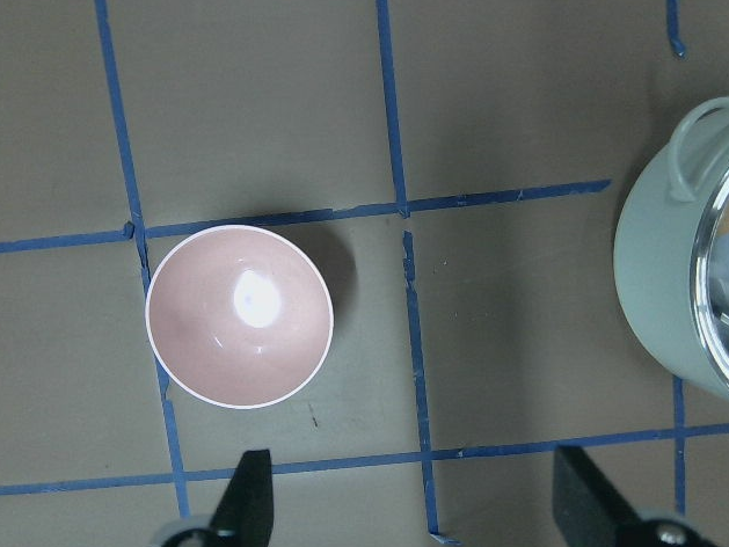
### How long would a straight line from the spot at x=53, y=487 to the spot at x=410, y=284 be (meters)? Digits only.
0.402

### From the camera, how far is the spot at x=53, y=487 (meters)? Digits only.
0.527

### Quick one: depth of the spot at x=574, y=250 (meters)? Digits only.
0.479

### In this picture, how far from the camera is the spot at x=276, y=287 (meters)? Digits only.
0.485

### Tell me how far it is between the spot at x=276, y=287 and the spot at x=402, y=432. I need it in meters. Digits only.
0.182

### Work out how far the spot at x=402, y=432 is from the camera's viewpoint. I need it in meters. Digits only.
0.508

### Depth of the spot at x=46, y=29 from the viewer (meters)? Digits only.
0.463

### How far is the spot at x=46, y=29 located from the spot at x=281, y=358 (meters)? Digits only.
0.350

